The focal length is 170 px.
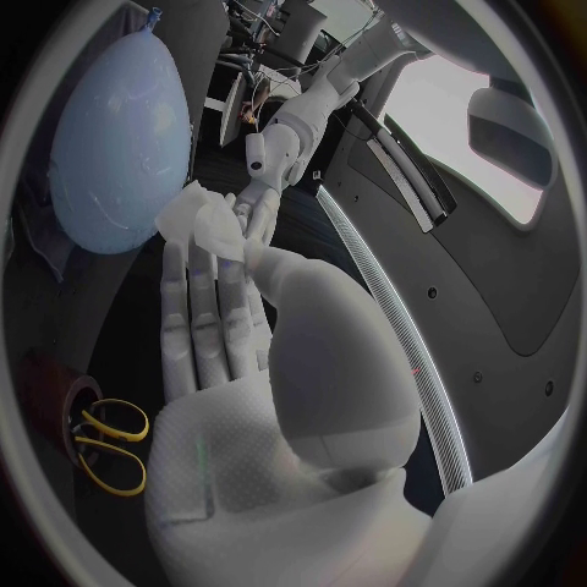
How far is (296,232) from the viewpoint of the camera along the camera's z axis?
61.63 inches

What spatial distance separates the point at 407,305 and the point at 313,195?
2.253m

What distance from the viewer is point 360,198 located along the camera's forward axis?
184.1cm

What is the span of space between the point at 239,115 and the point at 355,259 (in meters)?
1.939

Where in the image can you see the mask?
(202, 220)

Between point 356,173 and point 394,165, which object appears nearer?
point 394,165

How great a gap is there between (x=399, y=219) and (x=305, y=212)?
115.6 centimetres

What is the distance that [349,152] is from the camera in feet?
6.646

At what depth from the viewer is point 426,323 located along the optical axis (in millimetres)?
1060

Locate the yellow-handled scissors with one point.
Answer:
(104, 442)

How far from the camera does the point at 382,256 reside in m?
1.538

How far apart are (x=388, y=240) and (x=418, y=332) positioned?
2.575 feet

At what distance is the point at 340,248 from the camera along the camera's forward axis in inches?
75.20

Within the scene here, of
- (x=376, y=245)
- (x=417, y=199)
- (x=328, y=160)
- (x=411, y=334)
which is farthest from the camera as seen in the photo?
(x=328, y=160)

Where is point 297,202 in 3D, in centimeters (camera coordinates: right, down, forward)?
(12.2, -101.0, 214.5)

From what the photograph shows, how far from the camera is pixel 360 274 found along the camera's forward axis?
1.743 metres

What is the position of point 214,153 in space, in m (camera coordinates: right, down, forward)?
(-1.136, -1.707, 2.005)

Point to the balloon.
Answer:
(116, 136)

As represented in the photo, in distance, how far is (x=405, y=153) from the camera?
0.408 meters

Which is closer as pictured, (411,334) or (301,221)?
(411,334)
